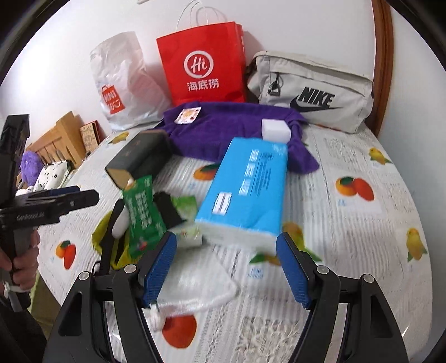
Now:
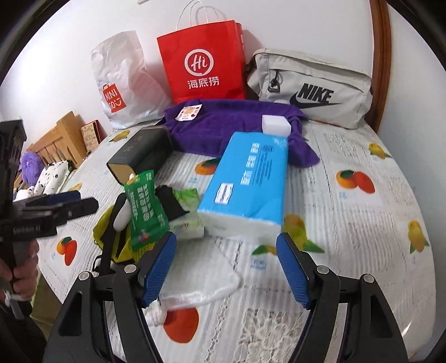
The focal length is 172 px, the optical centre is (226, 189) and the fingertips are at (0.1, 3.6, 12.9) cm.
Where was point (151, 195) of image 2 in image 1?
[149, 202]
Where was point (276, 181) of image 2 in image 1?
[274, 191]
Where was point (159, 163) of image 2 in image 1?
[158, 168]
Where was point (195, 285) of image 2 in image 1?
[193, 293]
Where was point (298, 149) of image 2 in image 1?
[297, 155]
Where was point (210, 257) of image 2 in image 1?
[208, 265]
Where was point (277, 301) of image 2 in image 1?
[273, 310]
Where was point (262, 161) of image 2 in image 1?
[261, 170]
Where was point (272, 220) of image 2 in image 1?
[270, 231]
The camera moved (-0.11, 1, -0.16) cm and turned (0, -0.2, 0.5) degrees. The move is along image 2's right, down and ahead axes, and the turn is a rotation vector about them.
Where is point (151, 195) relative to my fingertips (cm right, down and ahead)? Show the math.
Same point in image 1: (149, 202)
Lens distortion: small
With the camera's turn undone = (149, 202) rotated by (0, 0.2, -0.5) degrees = (150, 203)
Disparity in y = 203 - 195 = 8 px, too small to triangulate
Depth ≈ 21.0 cm
Right of the camera ≈ -9.9 cm
Down from the camera ≈ 0.8 cm
From the fingertips = (right, down, depth) - fingertips = (-9.9, 0.8, 21.0) - (0.1, 3.6, 12.9) = (-10.0, -2.8, 8.1) cm
Between the fingers? no
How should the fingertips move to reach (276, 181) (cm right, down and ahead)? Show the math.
Same point in image 1: (274, 191)
Lens distortion: small
With the camera's turn undone = (274, 191) rotated by (0, 0.2, -0.5) degrees = (275, 191)
Disparity in y = 191 - 181 = 10 px
Pixels from centre = 191 - 189 = 2 px
Depth = (focal length × move down - pixels from centre × move ahead) / disparity = (172 × 1 - 2 × (-0.16)) / 10 = (172 - (-0.32)) / 10 = 172.32 / 10 = 17.2 cm
Right of the camera = (x - centre x) × depth / focal length = (276 - 226) × 17.2 / 172 = 5.0 cm
Down from the camera = (y - centre y) × depth / focal length = (181 - 189) × 17.2 / 172 = -0.8 cm
From the fingertips = (right, down, depth) - fingertips = (5.0, -0.8, 17.2) - (0.1, 3.6, 12.9) = (4.9, -4.4, 4.3) cm
Between the fingers? no
